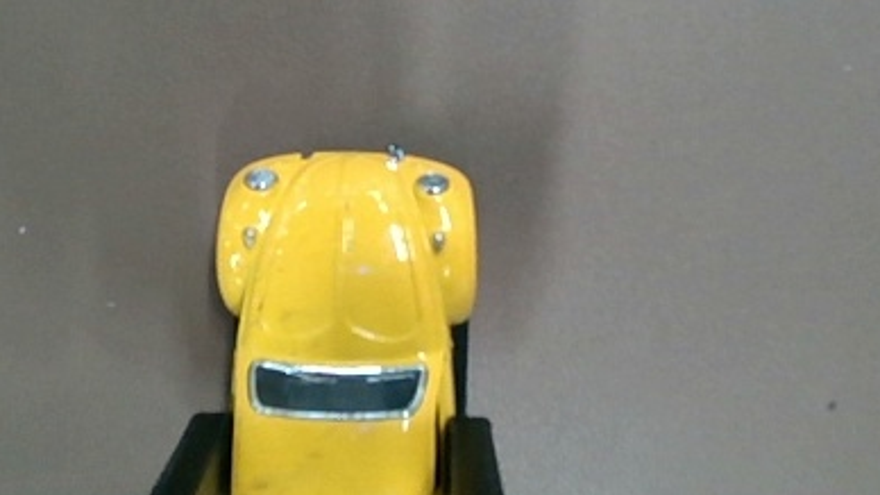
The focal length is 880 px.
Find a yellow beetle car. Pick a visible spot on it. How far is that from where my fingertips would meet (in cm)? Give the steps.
Where the fingertips would meet: at (344, 466), depth ≈ 16.4 cm
Yellow beetle car: at (343, 393), depth ≈ 14.0 cm
Forward = object depth − fingertip depth = 14.0 − 16.4 = -2.4 cm
Right of the fingertips ≈ 0.1 cm
Down from the fingertips ≈ -2.0 cm
Distance = √(forward² + right² + down²) = √((-2.4)² + 0.1² + (-2.0)²) = 3.1 cm
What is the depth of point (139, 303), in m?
0.173
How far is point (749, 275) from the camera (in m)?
0.177
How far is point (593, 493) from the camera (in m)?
0.180
